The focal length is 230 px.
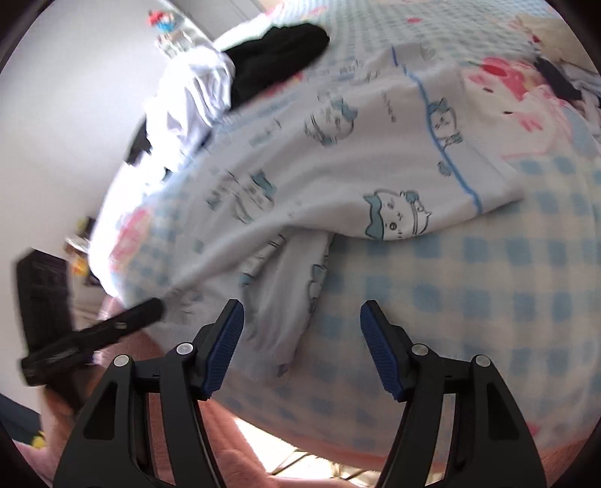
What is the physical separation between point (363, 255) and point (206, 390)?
9.8 cm

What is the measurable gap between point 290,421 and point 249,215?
0.492 ft

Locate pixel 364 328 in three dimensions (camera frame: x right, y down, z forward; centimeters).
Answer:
(3.1, 4.0, 10.1)

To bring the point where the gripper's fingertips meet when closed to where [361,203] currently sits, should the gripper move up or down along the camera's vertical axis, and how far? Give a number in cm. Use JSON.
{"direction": "up", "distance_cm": 6.0}

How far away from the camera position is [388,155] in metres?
0.131

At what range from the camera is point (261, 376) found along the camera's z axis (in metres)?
0.126

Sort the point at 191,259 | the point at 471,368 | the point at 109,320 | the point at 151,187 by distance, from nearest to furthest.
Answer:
the point at 471,368 < the point at 109,320 < the point at 191,259 < the point at 151,187

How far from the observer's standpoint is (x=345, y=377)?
0.343 feet

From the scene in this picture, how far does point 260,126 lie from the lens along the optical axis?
0.788ft

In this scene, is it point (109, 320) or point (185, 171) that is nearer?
point (109, 320)

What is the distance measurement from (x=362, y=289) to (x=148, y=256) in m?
0.257

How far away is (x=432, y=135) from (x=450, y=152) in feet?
0.062

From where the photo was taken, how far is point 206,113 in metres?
0.309

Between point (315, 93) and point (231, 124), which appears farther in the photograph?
point (231, 124)

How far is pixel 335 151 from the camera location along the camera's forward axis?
153mm

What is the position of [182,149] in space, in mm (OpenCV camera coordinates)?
(-186, -150, 312)

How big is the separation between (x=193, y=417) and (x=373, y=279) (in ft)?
0.324

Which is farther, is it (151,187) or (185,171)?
(151,187)

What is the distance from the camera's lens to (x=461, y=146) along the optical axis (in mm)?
107

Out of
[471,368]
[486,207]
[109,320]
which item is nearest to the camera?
[471,368]

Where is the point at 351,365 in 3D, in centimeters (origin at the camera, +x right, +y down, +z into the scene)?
(2.7, 6.2, 10.5)

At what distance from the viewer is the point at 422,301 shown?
94 mm

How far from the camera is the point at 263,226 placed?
147 millimetres

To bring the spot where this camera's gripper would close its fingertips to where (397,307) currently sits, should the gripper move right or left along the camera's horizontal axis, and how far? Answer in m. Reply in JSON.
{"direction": "right", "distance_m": 0.045}

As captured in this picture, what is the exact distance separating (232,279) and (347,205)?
0.090m

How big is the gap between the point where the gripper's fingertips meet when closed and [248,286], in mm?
39

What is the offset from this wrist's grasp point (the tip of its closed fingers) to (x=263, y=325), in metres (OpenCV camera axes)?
(-0.022, 0.013, 0.002)
